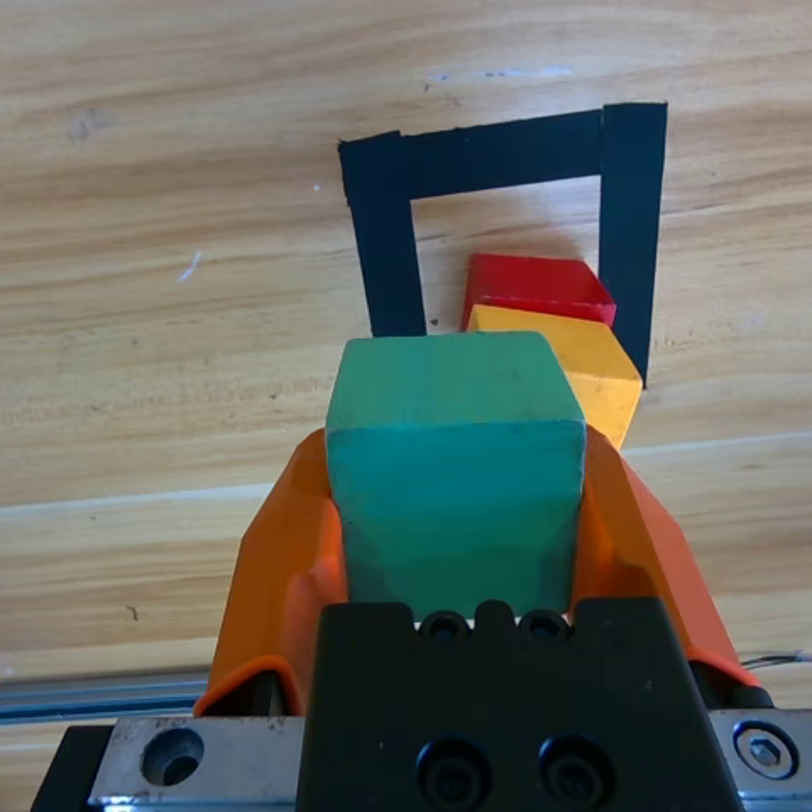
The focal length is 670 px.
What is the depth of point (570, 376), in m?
0.163
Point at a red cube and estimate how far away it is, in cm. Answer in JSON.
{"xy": [520, 283], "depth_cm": 20.7}
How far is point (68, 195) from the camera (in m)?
0.219
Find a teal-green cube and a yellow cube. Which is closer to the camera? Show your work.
Teal-green cube: at (455, 432), depth ≈ 10.7 cm
Yellow cube: at (603, 376), depth ≈ 16.4 cm
Depths: 10.7 < 16.4
Closer to the camera: teal-green cube
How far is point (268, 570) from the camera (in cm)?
9.7
